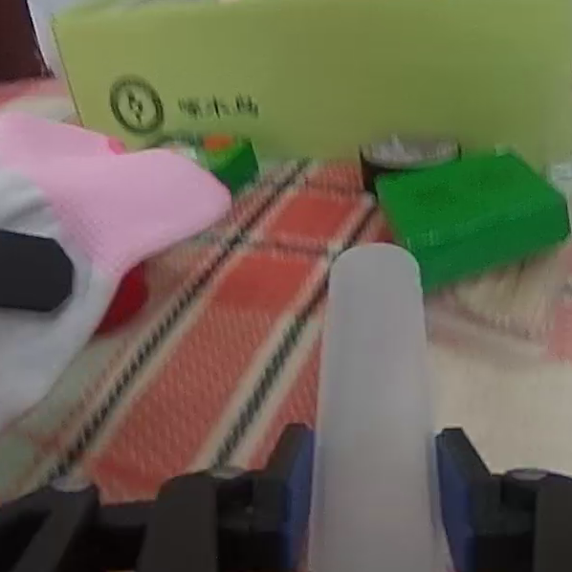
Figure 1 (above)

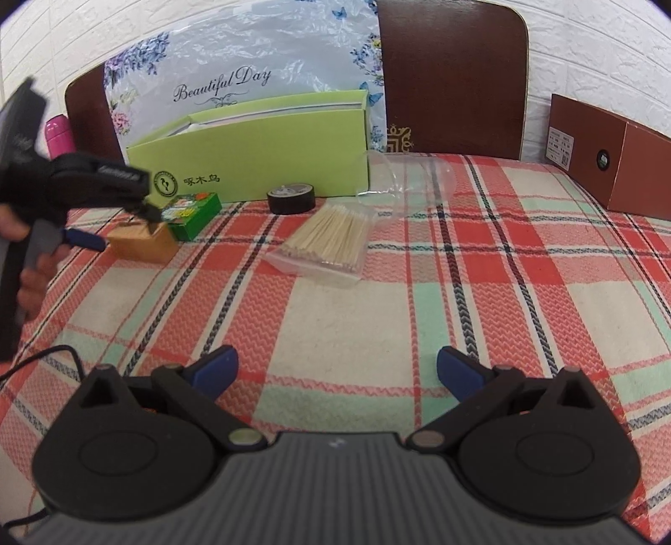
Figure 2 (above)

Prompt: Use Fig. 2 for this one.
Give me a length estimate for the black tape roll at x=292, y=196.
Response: about 4.5 cm

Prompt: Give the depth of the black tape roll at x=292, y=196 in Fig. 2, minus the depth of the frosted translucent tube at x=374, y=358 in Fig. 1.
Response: 12.8 cm

